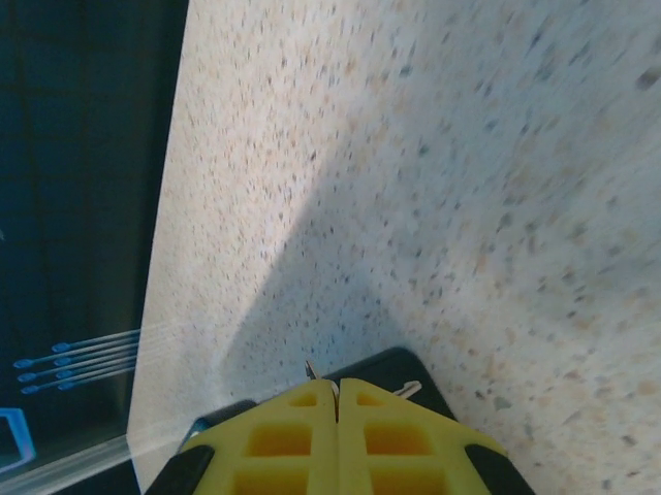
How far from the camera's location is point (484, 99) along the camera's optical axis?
4.32 inches

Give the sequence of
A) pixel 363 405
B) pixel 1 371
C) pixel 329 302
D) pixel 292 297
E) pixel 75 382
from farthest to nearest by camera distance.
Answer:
pixel 75 382, pixel 1 371, pixel 292 297, pixel 329 302, pixel 363 405

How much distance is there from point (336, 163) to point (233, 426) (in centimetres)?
11.6

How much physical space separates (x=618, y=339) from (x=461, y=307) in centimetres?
4.2

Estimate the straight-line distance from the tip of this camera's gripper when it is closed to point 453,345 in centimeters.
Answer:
5.3

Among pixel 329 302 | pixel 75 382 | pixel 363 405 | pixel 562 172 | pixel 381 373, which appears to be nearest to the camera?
pixel 363 405

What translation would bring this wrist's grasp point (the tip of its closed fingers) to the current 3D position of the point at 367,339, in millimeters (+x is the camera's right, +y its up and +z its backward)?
(13, -1, -71)

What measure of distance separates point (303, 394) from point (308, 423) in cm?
1.2

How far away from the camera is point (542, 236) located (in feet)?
0.34

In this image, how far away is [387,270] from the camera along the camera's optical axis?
14.9cm

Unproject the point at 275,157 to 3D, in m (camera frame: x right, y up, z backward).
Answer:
(-0.028, 0.047, -0.199)

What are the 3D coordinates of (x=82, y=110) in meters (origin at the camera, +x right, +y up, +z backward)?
(-0.186, 0.105, -0.297)

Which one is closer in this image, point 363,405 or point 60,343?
point 363,405

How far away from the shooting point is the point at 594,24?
0.09 meters

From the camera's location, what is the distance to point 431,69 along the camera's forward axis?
12.2 cm

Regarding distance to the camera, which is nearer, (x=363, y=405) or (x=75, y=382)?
(x=363, y=405)

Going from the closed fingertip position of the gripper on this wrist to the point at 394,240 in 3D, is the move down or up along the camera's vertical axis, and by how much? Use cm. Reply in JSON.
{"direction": "up", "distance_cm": 3.8}

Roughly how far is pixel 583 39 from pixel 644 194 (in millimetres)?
37

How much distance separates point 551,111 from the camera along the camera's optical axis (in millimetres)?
97

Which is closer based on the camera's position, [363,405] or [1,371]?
[363,405]

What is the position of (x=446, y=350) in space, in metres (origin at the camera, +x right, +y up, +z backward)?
(0.038, -0.033, -0.133)

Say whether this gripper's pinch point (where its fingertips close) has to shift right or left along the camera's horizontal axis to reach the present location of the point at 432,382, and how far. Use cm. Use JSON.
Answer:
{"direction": "right", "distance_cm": 3.3}

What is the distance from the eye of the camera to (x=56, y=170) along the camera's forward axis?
0.32m

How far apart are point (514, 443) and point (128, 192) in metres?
0.37

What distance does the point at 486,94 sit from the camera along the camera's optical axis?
109mm

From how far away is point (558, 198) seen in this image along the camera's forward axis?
0.10m

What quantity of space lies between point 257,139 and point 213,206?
3.04 inches
